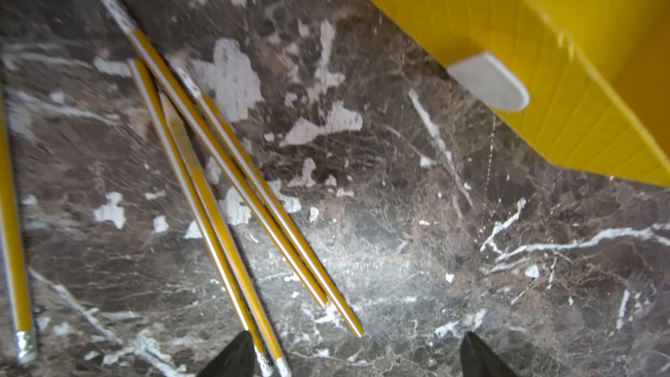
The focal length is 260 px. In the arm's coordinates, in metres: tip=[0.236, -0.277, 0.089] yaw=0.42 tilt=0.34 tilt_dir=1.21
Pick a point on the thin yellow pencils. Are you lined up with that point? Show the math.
Thin yellow pencils: pixel (208, 200)
Where the gripper would land: (328, 255)
Error right in the picture: about -0.067 m
Error up in the picture: about 0.040 m
Picture right, in the arm's axes = (cos(yaw), sin(yaw)) = (cos(0.42), sin(0.42)) = (0.913, 0.408)
Picture up, in the arm's axes = (-sin(yaw), cos(yaw)) = (-0.408, 0.913)
Move = error right * picture right + error up * picture up = -0.067 * (0.913, 0.408) + 0.040 * (-0.408, 0.913) = (-0.077, 0.009) m
Target = tip + move = (0.236, -0.277) + (-0.077, 0.009) = (0.159, -0.268) m
Distance to move = sqrt((-0.077)^2 + 0.009^2) = 0.078 m
Lined up (within 0.02 m)? 0.078 >= 0.02, so no
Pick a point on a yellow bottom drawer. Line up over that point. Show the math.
Yellow bottom drawer: pixel (572, 92)
Where the gripper would land: (328, 255)
Error right in the picture: about 0.097 m
Error up in the picture: about 0.087 m
Picture right, in the arm's axes = (cos(yaw), sin(yaw)) = (cos(0.42), sin(0.42)) = (0.913, 0.408)
Picture up, in the arm's axes = (-sin(yaw), cos(yaw)) = (-0.408, 0.913)
Move = error right * picture right + error up * picture up = 0.097 * (0.913, 0.408) + 0.087 * (-0.408, 0.913) = (0.053, 0.119) m
Target = tip + move = (0.236, -0.277) + (0.053, 0.119) = (0.289, -0.158) m
Distance to move = sqrt(0.053^2 + 0.119^2) = 0.130 m
Lined up before the move (within 0.02 m)? 0.130 >= 0.02, so no
